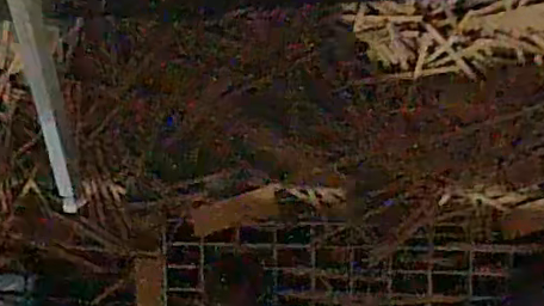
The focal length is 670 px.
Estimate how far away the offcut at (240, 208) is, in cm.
104.5
